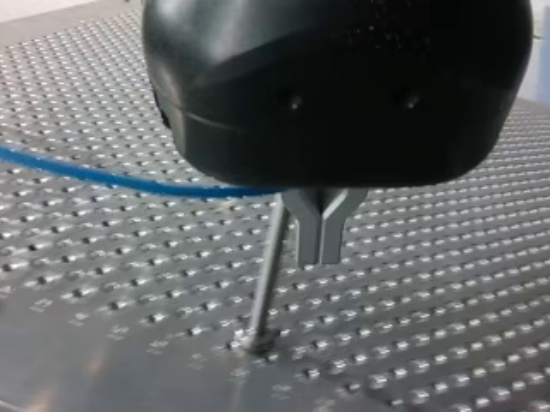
> Looking at this photo, is point (509, 244) farther from the camera than the slim metal post at (268, 275)? Answer yes or no.
yes
> What depth would a depth sensor at the camera report for point (88, 357) (cm)?
approx. 22.7 cm
> checking depth order, point (73, 378) or point (502, 218) nearer the camera?
point (73, 378)
> Is point (69, 316) or is point (478, 299) the farther one from the camera?
point (478, 299)
> Camera distance of point (12, 246) (cm)?
approx. 28.1 cm
> Can you estimate how far the slim metal post at (268, 275) is from point (12, 246) (cm)?
approx. 14.6 cm
